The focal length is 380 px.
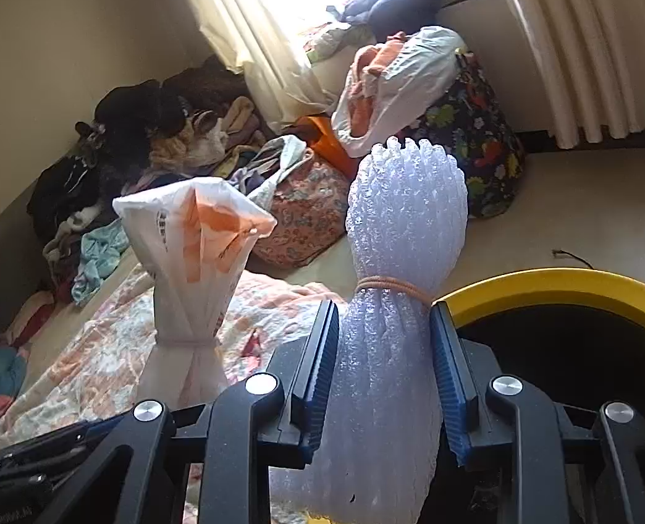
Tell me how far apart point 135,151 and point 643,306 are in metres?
1.943

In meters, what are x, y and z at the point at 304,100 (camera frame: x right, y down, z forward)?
(-0.105, -0.766, 1.701)

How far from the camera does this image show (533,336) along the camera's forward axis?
0.264 meters

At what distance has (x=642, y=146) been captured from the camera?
87.4cm

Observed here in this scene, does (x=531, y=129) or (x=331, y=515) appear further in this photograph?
(x=531, y=129)

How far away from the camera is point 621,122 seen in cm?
81.8

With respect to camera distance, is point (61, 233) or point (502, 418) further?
point (61, 233)

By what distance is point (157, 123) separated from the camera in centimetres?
161.1

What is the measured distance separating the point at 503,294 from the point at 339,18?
1.936 metres

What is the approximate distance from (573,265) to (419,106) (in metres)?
0.605

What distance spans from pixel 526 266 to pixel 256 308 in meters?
0.785

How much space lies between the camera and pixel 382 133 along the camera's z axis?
1044mm

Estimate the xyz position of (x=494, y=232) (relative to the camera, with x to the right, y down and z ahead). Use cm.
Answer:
(53.4, -8.5, 109.4)

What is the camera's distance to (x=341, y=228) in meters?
1.589

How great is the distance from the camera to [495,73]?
1094mm

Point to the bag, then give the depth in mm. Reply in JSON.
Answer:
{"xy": [194, 258], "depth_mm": 173}

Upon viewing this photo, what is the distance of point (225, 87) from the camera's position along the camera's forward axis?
71.20 inches

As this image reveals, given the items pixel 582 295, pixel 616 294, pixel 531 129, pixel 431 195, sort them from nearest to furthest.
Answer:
pixel 431 195 → pixel 616 294 → pixel 582 295 → pixel 531 129
